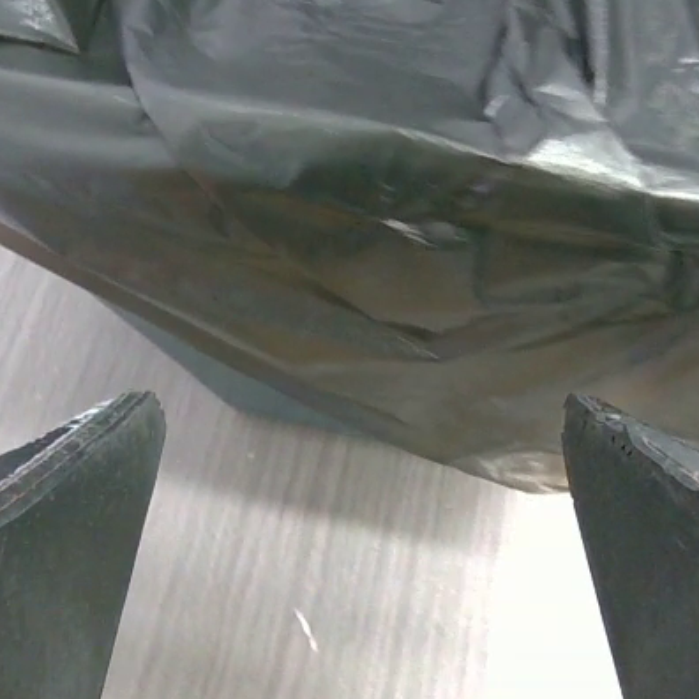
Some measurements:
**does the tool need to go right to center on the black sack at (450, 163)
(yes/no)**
Yes.

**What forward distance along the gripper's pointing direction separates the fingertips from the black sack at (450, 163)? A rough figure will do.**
0.02 m from the fingertips.

